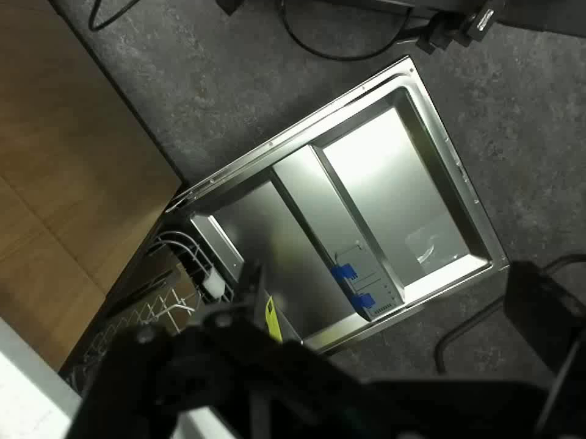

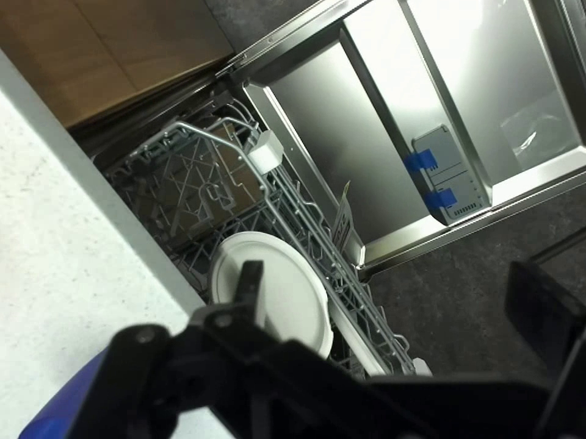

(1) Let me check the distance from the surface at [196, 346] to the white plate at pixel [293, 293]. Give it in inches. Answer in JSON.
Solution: {"answer_in": 15.1}
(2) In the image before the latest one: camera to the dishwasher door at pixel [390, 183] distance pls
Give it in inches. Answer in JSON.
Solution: {"answer_in": 41.2}
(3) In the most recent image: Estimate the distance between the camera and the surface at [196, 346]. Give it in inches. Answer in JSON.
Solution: {"answer_in": 4.4}
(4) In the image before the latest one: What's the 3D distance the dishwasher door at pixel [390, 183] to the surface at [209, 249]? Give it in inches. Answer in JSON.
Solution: {"answer_in": 18.0}
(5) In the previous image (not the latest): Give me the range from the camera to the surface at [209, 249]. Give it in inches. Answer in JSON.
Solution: {"answer_in": 42.3}
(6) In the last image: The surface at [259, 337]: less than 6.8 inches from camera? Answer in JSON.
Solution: {"answer": true}
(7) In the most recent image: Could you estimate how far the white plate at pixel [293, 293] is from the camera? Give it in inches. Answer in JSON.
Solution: {"answer_in": 19.4}
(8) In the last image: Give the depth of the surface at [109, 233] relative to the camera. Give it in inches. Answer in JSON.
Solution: {"answer_in": 11.6}
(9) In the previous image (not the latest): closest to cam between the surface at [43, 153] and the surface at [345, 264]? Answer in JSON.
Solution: {"answer": "surface at [43, 153]"}
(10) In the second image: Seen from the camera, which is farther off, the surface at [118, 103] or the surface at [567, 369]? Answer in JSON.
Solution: {"answer": "surface at [118, 103]"}
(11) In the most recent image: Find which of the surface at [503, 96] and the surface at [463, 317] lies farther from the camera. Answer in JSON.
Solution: {"answer": "surface at [463, 317]"}
